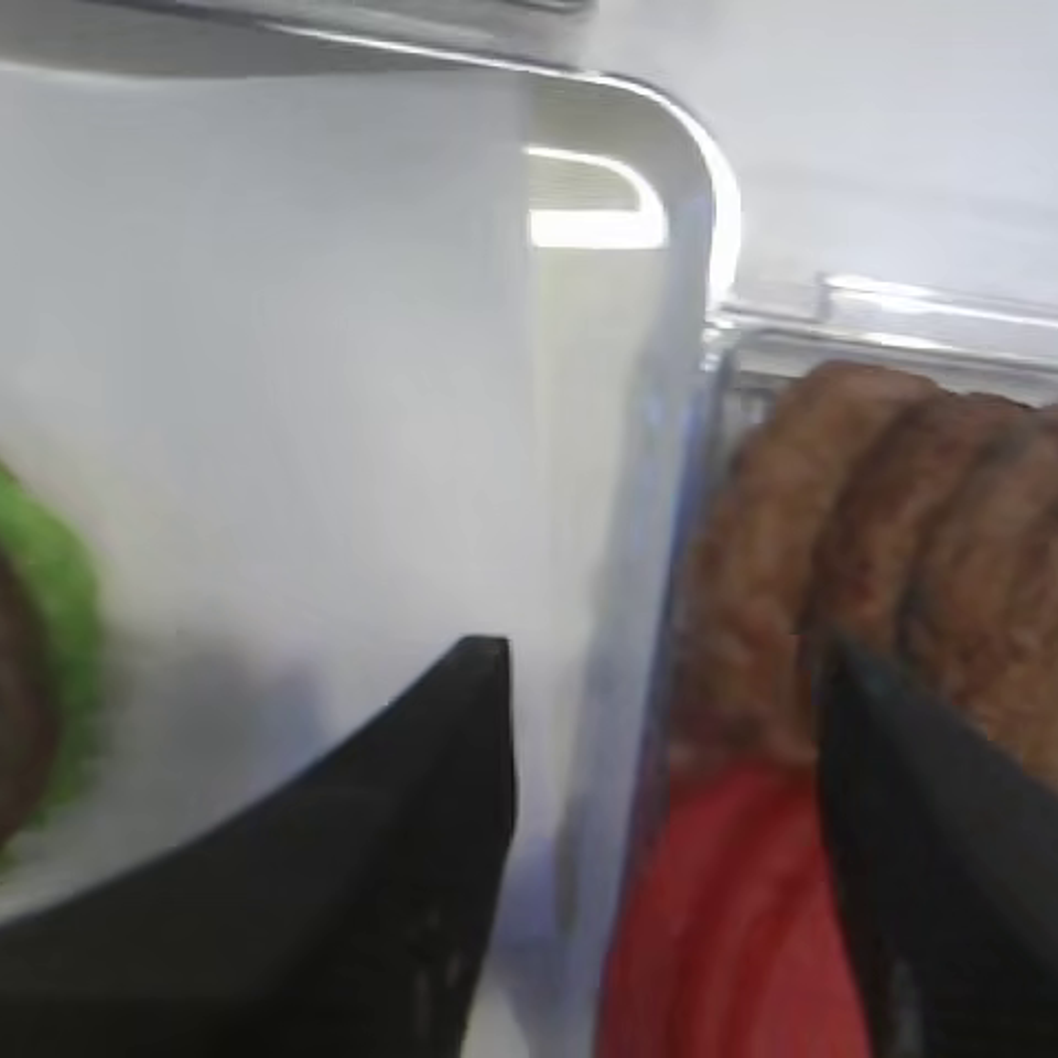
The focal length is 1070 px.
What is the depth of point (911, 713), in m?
0.098
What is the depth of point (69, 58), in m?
0.236
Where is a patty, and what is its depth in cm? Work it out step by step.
Position in the image: (754, 545)
Edges: (720, 743), (850, 363)
Apparent span = √((850 − 720)² + (743 − 363)²) = 402 px
True span ≈ 7.9 cm
Depth = focal length × true span ÷ apparent span = 1070 × 7.9 ÷ 402 = 21.0 cm
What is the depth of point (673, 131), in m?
0.234
